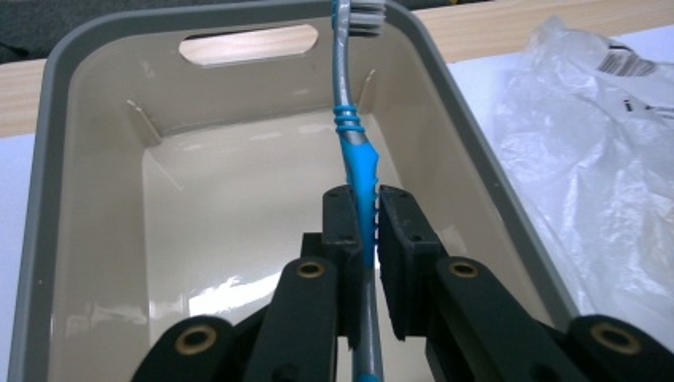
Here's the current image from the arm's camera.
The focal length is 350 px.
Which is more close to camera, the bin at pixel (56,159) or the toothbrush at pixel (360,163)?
the toothbrush
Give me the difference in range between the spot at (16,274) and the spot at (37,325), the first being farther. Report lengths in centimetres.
8.1cm
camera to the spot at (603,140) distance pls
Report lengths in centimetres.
21.1cm
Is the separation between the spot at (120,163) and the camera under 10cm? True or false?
false
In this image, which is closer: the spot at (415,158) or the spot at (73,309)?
the spot at (73,309)
